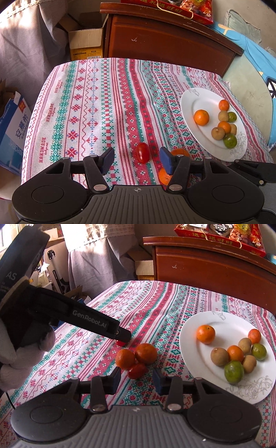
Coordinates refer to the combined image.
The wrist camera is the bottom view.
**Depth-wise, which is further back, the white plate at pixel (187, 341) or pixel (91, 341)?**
Pixel (91, 341).

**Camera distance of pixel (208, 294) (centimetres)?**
30.4 centimetres.

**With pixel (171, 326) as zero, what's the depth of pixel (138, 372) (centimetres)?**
-7.2 centimetres.

